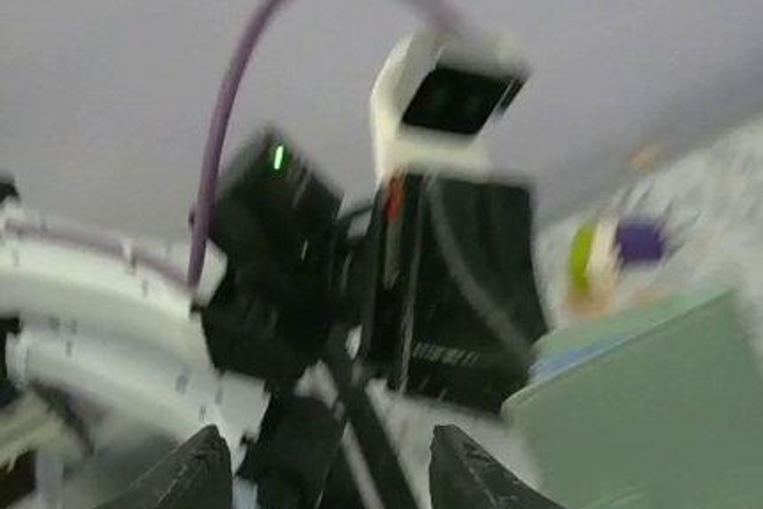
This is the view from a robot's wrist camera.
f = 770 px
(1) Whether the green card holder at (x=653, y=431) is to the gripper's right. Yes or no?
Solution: Yes
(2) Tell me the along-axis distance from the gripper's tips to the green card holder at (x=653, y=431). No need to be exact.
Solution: Around 0.05 metres
